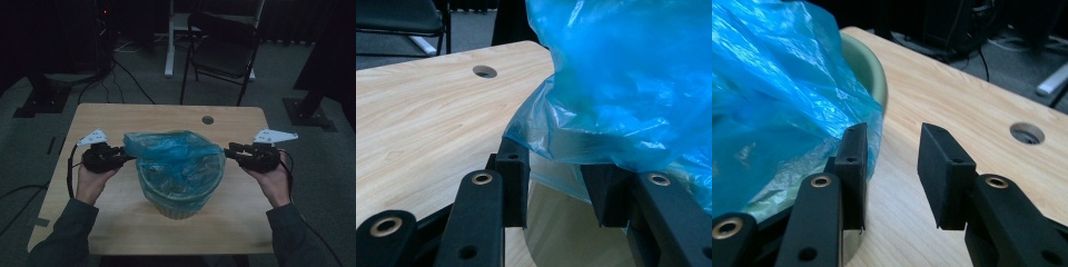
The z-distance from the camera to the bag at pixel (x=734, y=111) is 16 cm.
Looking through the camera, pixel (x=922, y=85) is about 50 cm away.
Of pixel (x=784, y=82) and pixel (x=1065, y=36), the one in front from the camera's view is pixel (x=784, y=82).
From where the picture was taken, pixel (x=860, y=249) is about 27 cm away.
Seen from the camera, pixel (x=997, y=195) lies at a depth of 7 cm.
